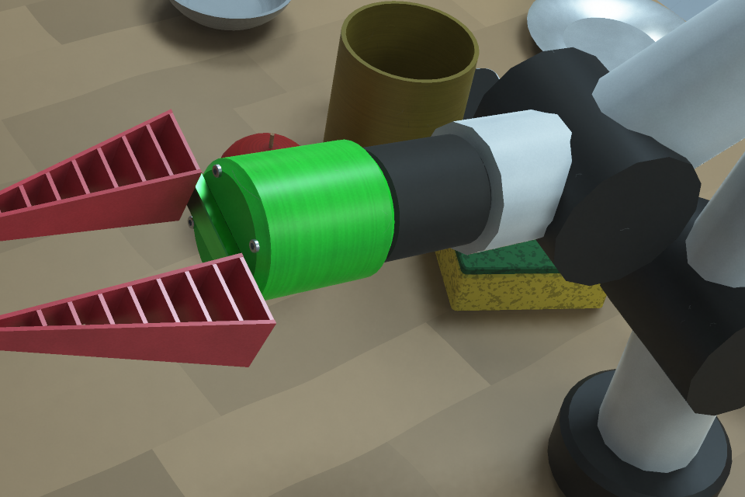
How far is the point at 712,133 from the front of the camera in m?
0.556

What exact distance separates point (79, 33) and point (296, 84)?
6.41 inches

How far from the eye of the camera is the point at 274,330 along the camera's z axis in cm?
77.8

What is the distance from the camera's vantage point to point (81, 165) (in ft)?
1.573

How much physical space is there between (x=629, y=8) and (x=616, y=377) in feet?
1.571

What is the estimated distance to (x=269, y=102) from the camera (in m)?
0.936

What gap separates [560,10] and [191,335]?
26.96 inches

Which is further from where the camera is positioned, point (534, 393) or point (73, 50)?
point (73, 50)

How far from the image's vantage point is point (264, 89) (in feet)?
3.105

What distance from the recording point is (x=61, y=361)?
737mm

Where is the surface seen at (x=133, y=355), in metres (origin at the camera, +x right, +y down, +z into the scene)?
(-0.083, 0.037, 0.457)

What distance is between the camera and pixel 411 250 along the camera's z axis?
1.723ft

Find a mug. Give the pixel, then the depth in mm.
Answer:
[404, 53], 886 mm

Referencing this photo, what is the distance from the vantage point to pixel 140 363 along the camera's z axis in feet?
2.442

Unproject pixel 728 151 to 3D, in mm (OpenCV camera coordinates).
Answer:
(263, -72, 978)

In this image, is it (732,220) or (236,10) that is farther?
(236,10)

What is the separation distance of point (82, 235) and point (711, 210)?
1.269 feet

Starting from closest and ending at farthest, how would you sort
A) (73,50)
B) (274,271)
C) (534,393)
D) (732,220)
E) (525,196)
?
1. (274,271)
2. (525,196)
3. (732,220)
4. (534,393)
5. (73,50)
